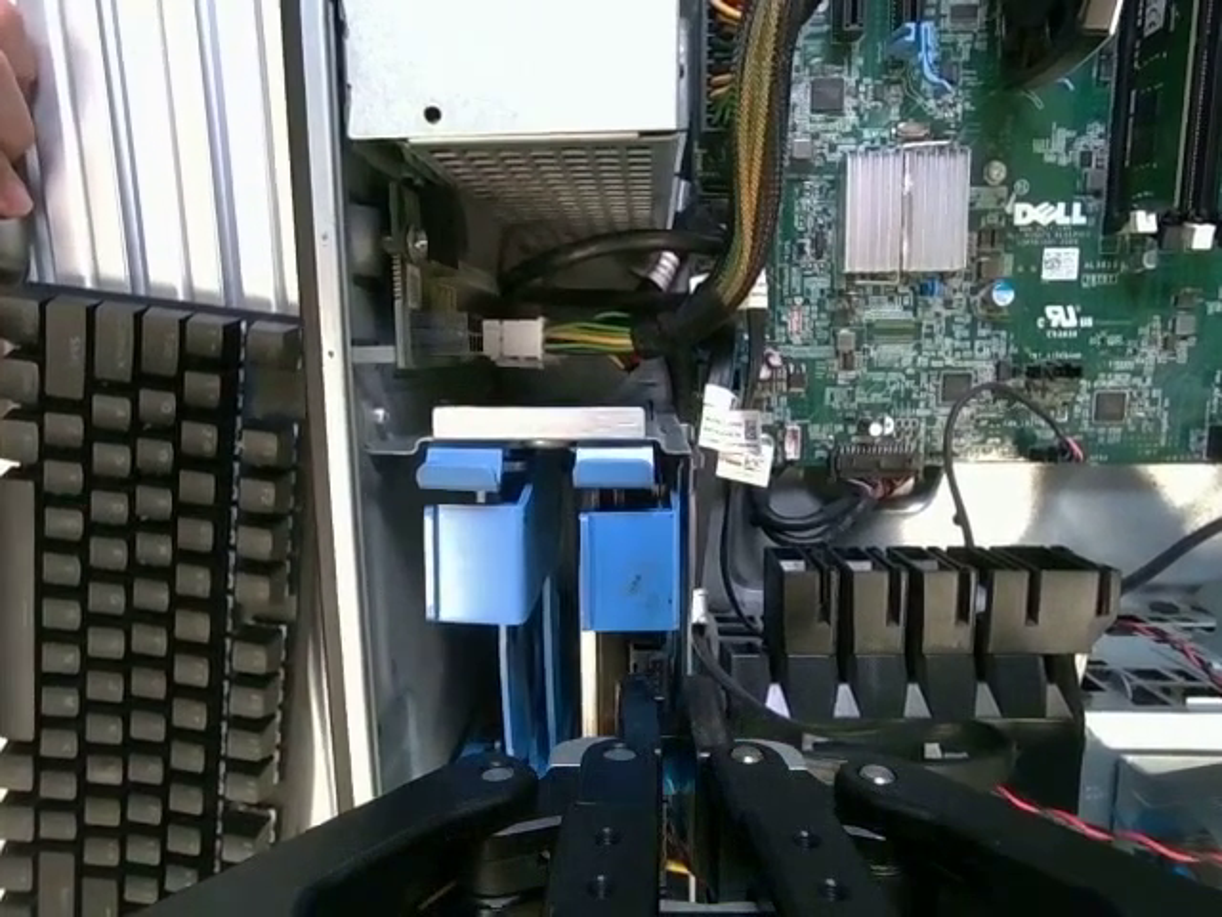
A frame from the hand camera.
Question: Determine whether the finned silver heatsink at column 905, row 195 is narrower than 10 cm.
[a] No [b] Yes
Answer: b

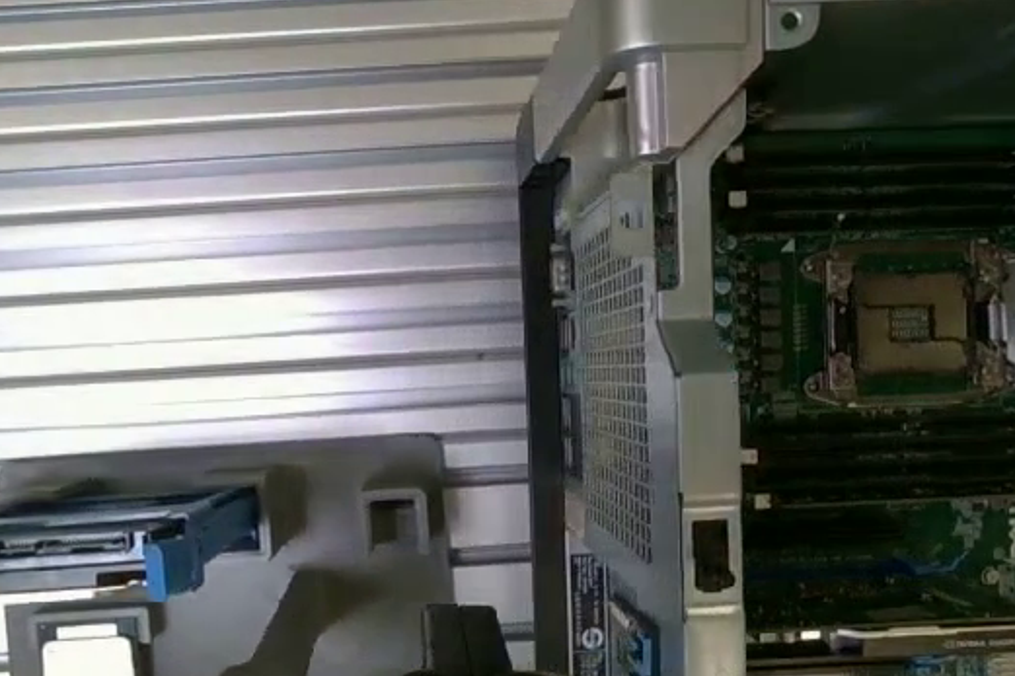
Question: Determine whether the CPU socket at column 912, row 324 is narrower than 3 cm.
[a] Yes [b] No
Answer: b

